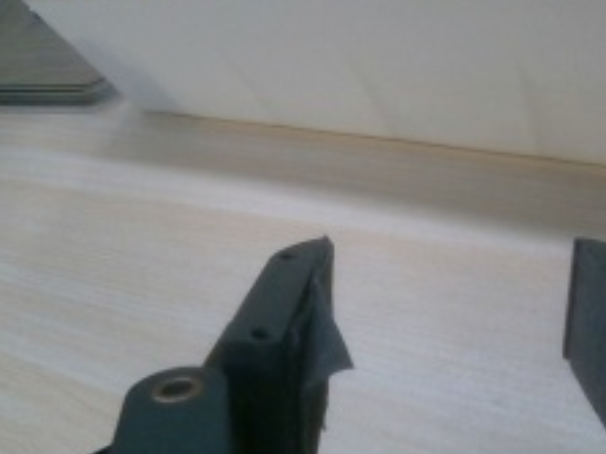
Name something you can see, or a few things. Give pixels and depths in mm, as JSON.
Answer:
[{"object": "cream divided box", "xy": [476, 69], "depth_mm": 160}]

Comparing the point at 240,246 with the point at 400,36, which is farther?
the point at 240,246

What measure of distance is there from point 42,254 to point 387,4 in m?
0.202

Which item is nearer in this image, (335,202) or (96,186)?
(335,202)

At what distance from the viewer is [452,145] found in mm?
204

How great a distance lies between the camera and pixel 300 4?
17.2 centimetres

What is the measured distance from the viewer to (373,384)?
173 mm

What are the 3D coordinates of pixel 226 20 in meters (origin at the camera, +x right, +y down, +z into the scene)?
(-0.023, -0.067, 0.198)

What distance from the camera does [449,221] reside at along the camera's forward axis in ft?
0.630

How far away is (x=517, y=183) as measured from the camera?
0.614 ft

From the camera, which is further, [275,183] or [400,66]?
[275,183]

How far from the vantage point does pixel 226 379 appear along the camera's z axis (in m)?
0.071

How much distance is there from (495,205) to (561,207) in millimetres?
21

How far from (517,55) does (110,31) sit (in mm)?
166

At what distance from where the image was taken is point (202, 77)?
245mm

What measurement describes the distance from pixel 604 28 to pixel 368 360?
11.2 cm

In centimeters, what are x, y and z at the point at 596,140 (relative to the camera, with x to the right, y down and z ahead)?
(8.6, -2.6, 16.3)

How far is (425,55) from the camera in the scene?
0.166 metres
